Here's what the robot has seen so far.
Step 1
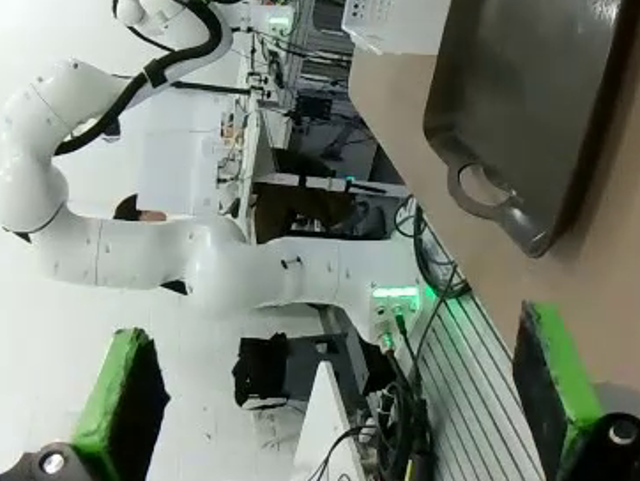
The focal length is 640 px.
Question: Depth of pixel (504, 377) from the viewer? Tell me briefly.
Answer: Maybe 80.4 cm.

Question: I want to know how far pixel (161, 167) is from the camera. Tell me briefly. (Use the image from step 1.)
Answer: Roughly 380.2 cm.

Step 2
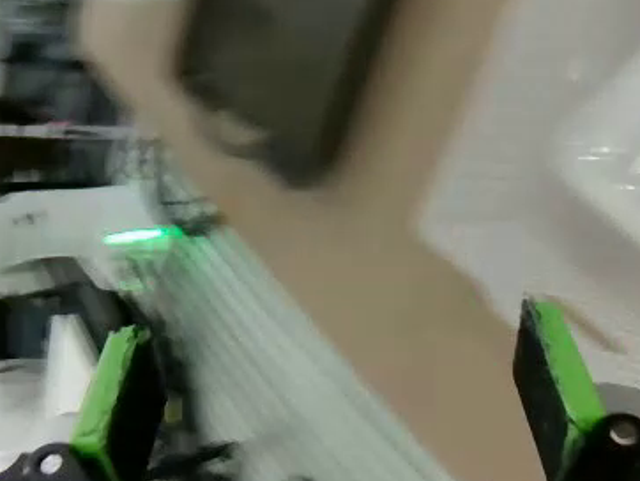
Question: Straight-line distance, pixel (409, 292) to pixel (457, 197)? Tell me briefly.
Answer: roughly 8.2 cm

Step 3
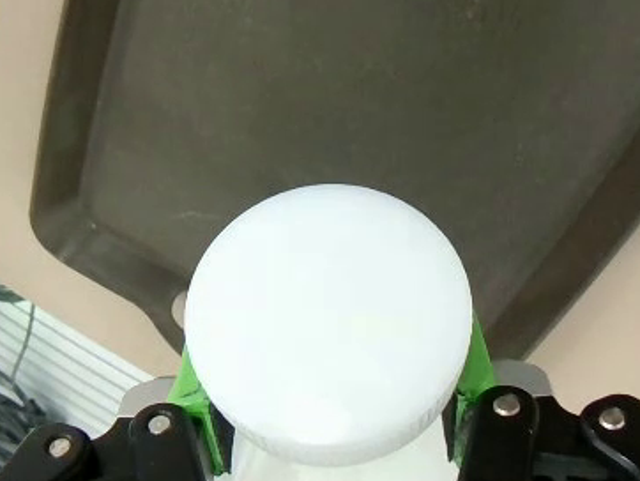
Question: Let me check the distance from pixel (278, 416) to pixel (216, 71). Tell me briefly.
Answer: ~23.2 cm

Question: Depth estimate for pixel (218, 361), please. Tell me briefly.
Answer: Pixel (218, 361) sits about 10.7 cm away.

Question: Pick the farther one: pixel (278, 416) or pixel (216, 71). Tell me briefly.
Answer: It's pixel (216, 71).

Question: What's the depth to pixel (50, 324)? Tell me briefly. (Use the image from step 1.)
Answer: Close to 341.9 cm.

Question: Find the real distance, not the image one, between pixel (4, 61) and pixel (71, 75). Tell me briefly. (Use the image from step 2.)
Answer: The distance is about 62.2 cm.

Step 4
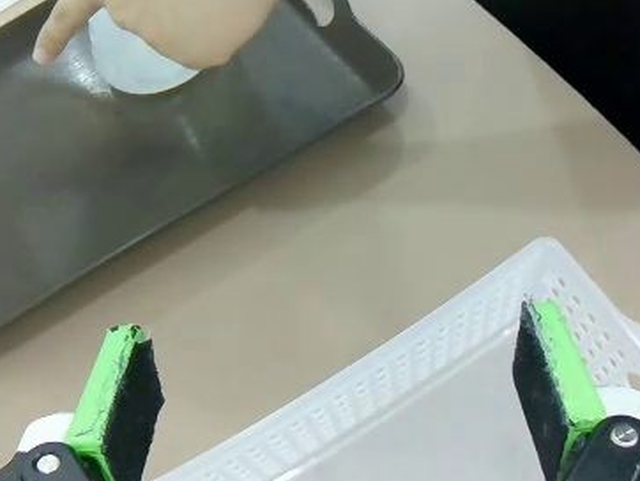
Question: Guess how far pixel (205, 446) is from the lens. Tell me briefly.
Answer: Approximately 35.0 cm.

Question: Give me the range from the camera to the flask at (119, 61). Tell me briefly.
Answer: Roughly 43.7 cm from the viewpoint.

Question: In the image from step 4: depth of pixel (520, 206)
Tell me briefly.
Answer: Roughly 39.8 cm from the viewpoint.

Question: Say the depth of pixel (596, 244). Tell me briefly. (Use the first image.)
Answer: 42.9 cm or so.

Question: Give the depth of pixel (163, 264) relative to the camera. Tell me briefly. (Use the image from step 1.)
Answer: About 101.6 cm from the camera.

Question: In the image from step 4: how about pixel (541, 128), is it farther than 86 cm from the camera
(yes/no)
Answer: No

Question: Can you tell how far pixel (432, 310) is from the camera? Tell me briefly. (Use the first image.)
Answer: 101.4 cm or so.

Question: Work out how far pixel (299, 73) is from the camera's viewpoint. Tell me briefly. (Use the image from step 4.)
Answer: 46.3 cm.

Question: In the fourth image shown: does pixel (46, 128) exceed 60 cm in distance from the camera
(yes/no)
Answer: No

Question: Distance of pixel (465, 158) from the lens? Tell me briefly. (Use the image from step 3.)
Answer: About 29.3 cm.

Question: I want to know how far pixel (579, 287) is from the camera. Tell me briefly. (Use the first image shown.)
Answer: 44.6 cm or so.

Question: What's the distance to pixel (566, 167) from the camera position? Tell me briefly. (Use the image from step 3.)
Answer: Maybe 28.2 cm.

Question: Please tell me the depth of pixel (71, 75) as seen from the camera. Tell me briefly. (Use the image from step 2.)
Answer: Somewhere near 328.5 cm.

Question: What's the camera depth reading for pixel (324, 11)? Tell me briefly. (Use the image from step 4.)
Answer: 48.6 cm or so.

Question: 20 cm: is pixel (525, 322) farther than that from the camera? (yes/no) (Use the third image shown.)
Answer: Yes

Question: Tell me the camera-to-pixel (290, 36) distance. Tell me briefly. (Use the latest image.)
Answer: Its depth is about 48.2 cm.

